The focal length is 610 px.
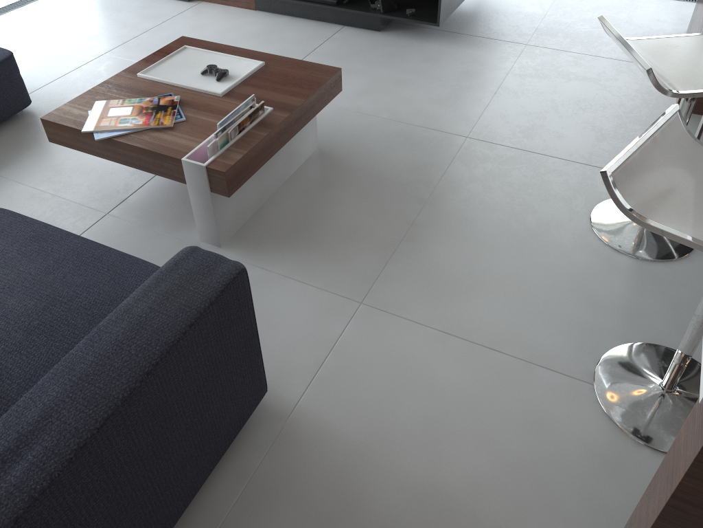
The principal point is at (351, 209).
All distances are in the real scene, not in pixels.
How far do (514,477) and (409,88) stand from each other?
200cm

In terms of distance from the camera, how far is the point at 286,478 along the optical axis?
4.79 ft

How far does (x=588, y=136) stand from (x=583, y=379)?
4.30ft

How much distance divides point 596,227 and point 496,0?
7.54 feet

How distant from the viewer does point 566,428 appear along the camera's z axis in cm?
155

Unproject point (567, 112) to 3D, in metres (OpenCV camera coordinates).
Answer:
(1.00, -0.45, 2.81)

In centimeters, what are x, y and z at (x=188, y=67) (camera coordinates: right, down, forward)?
(-66, -57, 245)

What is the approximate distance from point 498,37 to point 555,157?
124 cm

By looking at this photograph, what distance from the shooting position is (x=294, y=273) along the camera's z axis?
2.01 meters

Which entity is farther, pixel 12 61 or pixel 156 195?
pixel 12 61

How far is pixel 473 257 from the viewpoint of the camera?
6.74 feet

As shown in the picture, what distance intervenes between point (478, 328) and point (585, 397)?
35 cm

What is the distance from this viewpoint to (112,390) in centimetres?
107

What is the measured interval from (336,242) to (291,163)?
1.50ft

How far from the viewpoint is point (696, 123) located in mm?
2709

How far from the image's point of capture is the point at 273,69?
243 centimetres

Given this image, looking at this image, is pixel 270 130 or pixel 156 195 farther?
pixel 156 195

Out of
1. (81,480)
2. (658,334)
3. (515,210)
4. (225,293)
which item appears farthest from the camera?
(515,210)

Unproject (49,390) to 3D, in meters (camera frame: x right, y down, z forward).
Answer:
(-0.53, 0.32, 1.07)

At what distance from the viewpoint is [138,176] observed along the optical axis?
8.07ft

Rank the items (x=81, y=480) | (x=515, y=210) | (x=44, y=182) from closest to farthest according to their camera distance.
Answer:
(x=81, y=480) < (x=515, y=210) < (x=44, y=182)

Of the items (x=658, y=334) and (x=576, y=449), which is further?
(x=658, y=334)

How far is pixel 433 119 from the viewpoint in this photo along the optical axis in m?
2.78
